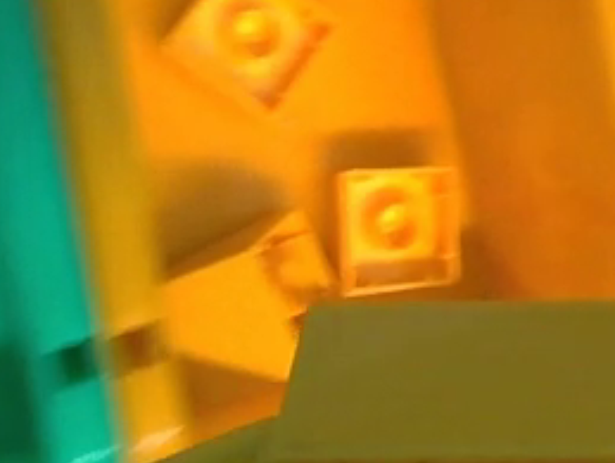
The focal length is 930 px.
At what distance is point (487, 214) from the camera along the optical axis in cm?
25.5

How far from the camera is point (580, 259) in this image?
219mm

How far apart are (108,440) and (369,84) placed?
0.126 meters

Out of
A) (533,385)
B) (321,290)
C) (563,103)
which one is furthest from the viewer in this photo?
(321,290)

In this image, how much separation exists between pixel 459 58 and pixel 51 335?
0.139m

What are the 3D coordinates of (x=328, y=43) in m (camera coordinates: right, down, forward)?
(0.006, -0.050, 0.248)

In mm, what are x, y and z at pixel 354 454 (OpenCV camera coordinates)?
(4, 16, 71)

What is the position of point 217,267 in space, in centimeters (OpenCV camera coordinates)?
(-1.9, 0.7, 21.5)

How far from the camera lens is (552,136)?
0.714 feet

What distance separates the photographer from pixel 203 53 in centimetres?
23.2

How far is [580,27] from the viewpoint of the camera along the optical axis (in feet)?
0.649

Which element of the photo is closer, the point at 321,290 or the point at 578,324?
the point at 578,324

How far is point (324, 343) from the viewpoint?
0.273 feet

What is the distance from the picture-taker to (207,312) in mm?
219

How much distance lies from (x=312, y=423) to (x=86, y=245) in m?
0.092

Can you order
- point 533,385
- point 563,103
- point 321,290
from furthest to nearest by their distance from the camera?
point 321,290
point 563,103
point 533,385

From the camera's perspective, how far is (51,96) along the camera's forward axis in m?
0.156

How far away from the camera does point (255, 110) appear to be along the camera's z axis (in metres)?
0.239

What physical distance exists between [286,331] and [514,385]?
0.144m

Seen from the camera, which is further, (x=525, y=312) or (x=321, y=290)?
(x=321, y=290)

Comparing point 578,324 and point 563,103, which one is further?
point 563,103

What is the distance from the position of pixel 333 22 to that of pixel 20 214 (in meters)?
0.111
